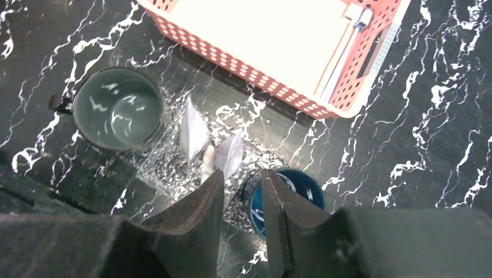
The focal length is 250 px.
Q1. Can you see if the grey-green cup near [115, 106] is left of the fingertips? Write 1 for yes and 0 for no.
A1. 1

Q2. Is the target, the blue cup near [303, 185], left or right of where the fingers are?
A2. Right.

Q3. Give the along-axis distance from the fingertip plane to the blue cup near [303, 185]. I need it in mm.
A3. About 80 millimeters.

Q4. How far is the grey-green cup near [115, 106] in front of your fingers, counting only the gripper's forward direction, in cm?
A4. About 17.5 centimeters.

